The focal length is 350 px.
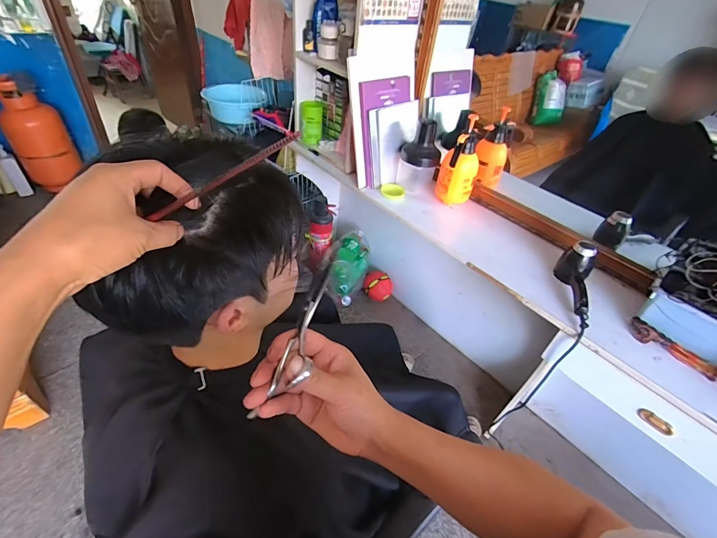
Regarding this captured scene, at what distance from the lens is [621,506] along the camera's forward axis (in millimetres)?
1301

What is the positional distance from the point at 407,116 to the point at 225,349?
1191 mm

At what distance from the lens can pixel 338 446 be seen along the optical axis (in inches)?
12.27

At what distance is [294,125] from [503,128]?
873mm

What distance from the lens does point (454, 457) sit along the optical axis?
1.002 feet

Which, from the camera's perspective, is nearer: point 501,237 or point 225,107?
point 501,237

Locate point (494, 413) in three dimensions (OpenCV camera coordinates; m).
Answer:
(0.574, 0.610, 1.490)

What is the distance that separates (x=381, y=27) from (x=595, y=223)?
105.9 cm

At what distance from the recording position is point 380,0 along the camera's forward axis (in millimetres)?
1119

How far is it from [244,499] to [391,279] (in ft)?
5.269

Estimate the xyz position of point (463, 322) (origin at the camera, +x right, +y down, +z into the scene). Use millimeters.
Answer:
(489, 248, 1647)

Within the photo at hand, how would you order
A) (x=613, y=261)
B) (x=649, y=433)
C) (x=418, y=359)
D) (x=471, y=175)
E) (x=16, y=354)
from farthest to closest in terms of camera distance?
(x=418, y=359) → (x=471, y=175) → (x=613, y=261) → (x=649, y=433) → (x=16, y=354)

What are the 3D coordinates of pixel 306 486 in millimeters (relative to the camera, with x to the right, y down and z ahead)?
(-67, 279, 453)

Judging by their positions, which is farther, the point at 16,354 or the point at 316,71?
the point at 316,71

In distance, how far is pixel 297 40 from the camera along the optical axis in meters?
1.384

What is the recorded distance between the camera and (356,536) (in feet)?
1.673

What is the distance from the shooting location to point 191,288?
11.70 inches

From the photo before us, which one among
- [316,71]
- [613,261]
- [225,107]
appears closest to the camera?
[613,261]

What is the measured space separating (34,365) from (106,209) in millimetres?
1657

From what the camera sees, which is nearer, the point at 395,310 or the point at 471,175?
the point at 471,175

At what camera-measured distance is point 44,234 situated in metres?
0.197

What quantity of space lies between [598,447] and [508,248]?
2.867ft

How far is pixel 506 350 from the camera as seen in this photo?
149.6 centimetres
